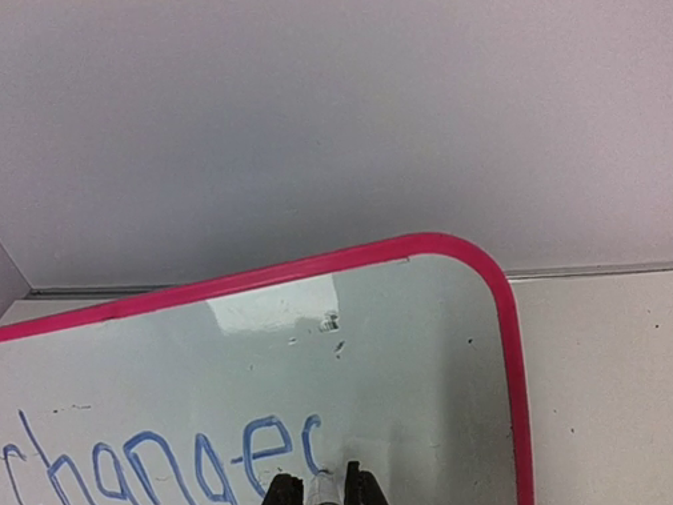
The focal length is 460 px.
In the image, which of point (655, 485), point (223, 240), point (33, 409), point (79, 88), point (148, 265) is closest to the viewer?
point (33, 409)

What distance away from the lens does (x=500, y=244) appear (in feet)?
1.613

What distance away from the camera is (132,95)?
0.467m

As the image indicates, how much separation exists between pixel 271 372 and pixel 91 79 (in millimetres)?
479

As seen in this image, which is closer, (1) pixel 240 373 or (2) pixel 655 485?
(1) pixel 240 373

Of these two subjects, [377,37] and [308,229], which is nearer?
[377,37]

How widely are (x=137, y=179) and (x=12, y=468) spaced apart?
0.447 metres

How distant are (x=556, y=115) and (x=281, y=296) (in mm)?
355

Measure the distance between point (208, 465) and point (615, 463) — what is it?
1.014 feet

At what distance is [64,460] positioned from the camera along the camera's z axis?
0.158 m

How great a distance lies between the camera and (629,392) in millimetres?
330

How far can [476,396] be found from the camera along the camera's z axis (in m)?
0.139

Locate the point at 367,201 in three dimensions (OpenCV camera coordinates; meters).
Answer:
(0.033, -0.055, 0.497)

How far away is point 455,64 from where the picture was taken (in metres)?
0.378

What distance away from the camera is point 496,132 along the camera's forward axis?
1.346 ft

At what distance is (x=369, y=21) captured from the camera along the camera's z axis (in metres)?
0.369

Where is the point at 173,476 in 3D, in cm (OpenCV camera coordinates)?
(-6.1, 8.5, 15.2)

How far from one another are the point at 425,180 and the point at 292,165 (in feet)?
0.468

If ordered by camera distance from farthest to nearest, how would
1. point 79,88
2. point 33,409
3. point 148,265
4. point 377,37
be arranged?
point 148,265, point 79,88, point 377,37, point 33,409

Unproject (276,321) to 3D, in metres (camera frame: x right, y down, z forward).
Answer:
(-0.019, 0.022, 0.146)

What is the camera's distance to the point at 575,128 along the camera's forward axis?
386 millimetres

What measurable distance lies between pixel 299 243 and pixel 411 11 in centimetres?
30.3
